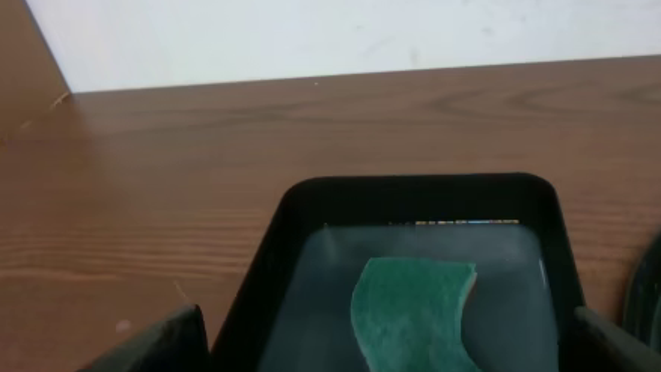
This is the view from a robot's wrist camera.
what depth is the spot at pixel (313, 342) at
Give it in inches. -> Its depth is about 11.6 inches.
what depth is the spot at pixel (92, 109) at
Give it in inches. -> Its depth is about 26.3 inches.
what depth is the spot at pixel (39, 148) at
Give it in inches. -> Its depth is about 23.6 inches.
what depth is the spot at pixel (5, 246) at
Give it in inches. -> Its depth is about 17.5 inches.
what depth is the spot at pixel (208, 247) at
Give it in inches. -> Its depth is about 15.3 inches.
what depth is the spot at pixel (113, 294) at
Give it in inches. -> Its depth is about 14.5 inches.
